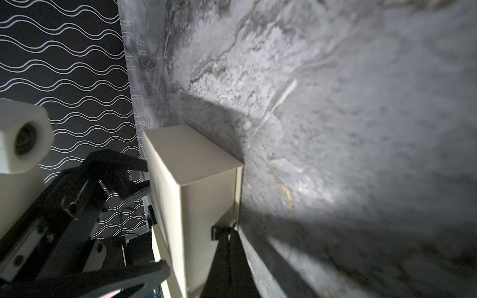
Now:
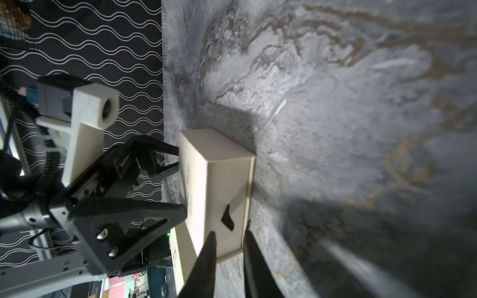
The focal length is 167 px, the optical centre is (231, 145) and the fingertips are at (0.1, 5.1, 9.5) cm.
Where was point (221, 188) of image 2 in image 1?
[202, 211]
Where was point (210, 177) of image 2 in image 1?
[185, 204]
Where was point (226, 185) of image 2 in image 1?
[208, 205]
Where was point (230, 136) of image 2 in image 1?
[213, 134]
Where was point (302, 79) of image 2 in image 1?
[329, 45]
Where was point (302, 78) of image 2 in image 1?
[328, 42]
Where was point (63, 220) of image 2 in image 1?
out of view
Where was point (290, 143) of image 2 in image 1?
[306, 148]
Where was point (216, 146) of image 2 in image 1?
[191, 154]
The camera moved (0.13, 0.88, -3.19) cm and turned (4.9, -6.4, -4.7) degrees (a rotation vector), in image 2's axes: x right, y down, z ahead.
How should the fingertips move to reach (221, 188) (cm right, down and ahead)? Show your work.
In image 1: (202, 211)
Lens distortion: small
Corrected for the turn = (202, 211) rotated by (-4.9, 6.4, 4.7) degrees = (214, 225)
Parallax in y = 225 - 188 = 37 px
Pixels from centre = 225 - 145 = 80 px
Depth = (focal length · move down - pixels from centre · move ahead) / parallax = (167 · 0.88 - 80 · (-3.19)) / 37 = (146.96 - (-255.2)) / 37 = 402.16 / 37 = 10.9 cm
Right of the camera ≈ -0.6 cm
Down from the camera ≈ 2.6 cm
From the fingertips = (right, down, depth) - fingertips = (-0.6, 2.6, 10.9) - (0.1, 5.1, 9.5) = (-0.7, -2.5, 1.4) cm
Between the fingers? no
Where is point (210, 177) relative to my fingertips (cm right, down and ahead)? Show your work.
In image 1: (185, 204)
Lens distortion: small
Corrected for the turn = (185, 204) rotated by (-4.9, 6.4, 4.7) degrees = (198, 216)
Parallax in y = 216 - 177 = 39 px
Pixels from centre = 216 - 145 = 71 px
Depth = (focal length · move down - pixels from centre · move ahead) / parallax = (167 · 0.88 - 71 · (-3.19)) / 39 = (146.96 - (-226.49)) / 39 = 373.45 / 39 = 9.6 cm
Right of the camera = (x - centre x) · depth / focal length = (210 - 231) · 9.6 / 167 = -1.2 cm
Down from the camera = (y - centre y) · depth / focal length = (177 - 145) · 9.6 / 167 = 1.8 cm
From the fingertips = (right, down, depth) - fingertips = (-1.2, 1.8, 9.6) - (0.1, 5.1, 9.5) = (-1.3, -3.3, 0.1) cm
Between the fingers? no
